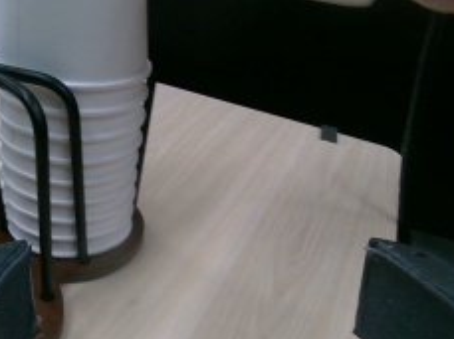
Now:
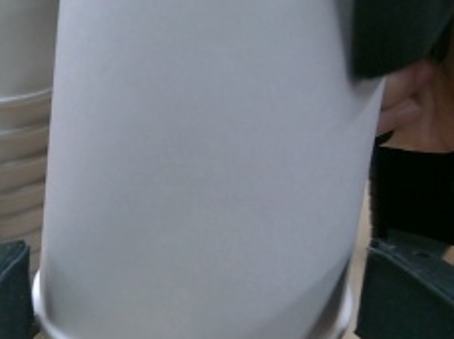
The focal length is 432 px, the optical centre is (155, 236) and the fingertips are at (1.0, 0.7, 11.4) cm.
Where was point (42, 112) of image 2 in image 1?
[133, 94]
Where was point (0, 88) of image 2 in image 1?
[107, 73]
